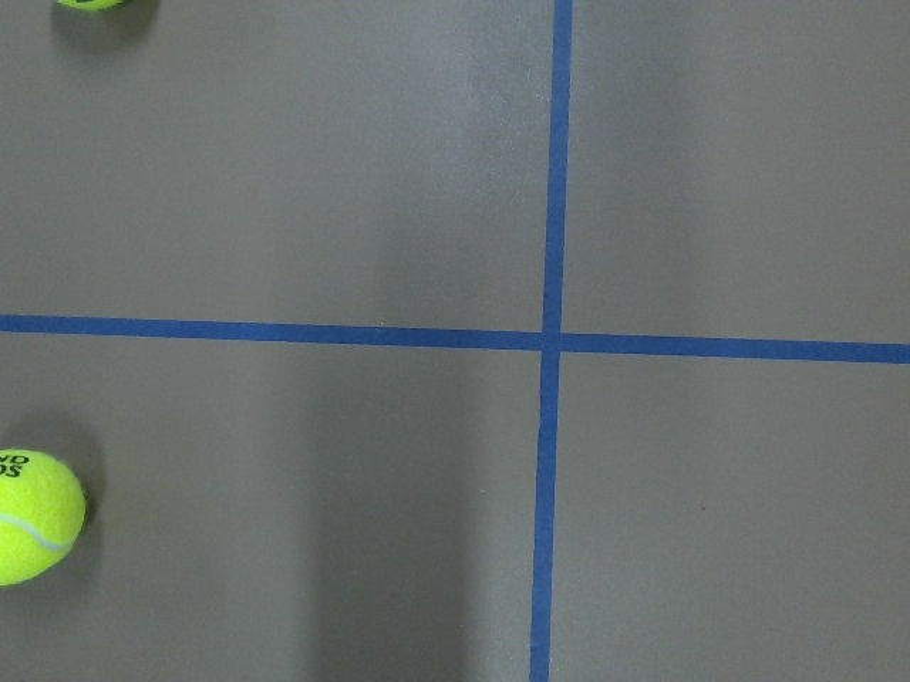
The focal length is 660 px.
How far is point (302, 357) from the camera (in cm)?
36.8
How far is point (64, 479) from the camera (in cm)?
34.3
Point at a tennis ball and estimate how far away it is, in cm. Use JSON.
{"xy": [43, 498], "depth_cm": 32.7}
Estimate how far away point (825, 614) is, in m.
0.333
